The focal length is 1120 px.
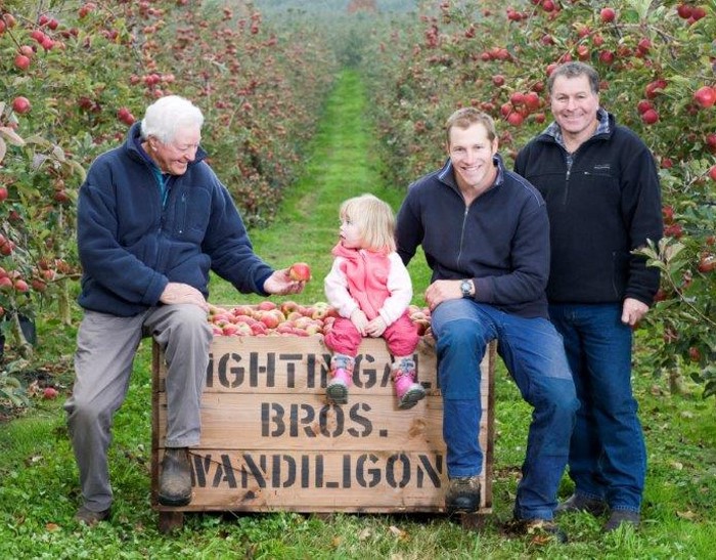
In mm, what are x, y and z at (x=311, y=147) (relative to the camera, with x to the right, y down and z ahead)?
(-1078, -3055, 25891)

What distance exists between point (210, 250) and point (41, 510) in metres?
1.39

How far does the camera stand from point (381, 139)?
73.2 ft

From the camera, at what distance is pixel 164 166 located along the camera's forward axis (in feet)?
15.9

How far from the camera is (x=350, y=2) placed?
65938 millimetres

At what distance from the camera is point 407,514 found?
5.07m

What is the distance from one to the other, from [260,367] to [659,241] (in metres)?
1.78

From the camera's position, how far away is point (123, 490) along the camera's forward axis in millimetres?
5293

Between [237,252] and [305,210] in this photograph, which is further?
[305,210]

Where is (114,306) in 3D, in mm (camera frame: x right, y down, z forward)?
(-1037, 113, 4754)

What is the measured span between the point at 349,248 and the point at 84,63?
11.8 ft

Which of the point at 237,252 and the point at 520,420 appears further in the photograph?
the point at 520,420

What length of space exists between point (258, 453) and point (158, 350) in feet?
2.07

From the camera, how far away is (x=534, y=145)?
5129 millimetres

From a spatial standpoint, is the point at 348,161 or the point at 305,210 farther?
the point at 348,161

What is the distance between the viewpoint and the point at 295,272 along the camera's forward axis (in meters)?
5.05

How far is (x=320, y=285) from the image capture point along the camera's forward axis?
37.1ft

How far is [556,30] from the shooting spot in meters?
6.40

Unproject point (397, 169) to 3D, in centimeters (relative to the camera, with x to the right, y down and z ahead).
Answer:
(66, -184, 1861)

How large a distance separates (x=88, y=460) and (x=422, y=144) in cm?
1015

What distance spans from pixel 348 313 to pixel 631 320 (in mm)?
1246

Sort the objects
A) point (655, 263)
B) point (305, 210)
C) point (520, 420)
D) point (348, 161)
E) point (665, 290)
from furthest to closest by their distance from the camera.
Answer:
1. point (348, 161)
2. point (305, 210)
3. point (520, 420)
4. point (665, 290)
5. point (655, 263)

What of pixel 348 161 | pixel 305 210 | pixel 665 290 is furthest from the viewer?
pixel 348 161
